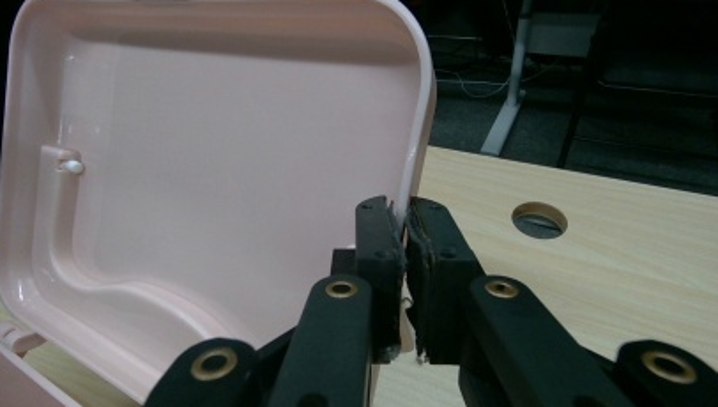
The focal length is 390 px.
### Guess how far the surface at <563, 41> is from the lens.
Roughly 1.374 metres from the viewpoint.

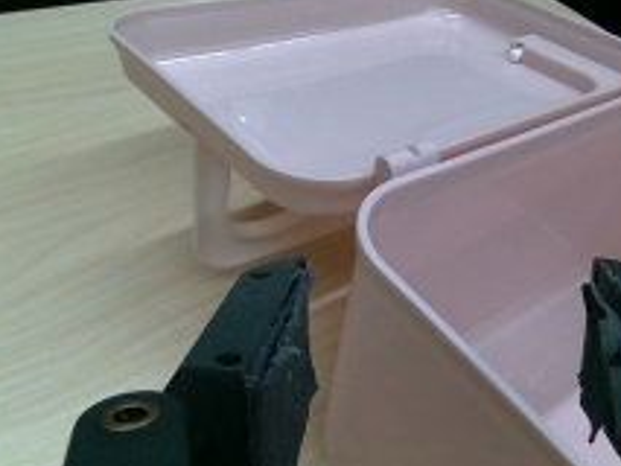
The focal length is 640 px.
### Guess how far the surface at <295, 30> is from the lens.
Roughly 0.337 metres from the viewpoint.

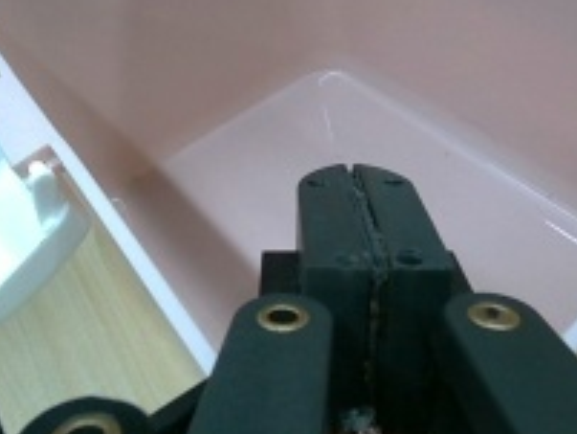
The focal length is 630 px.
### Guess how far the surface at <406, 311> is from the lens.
Roughly 0.078 metres from the viewpoint.

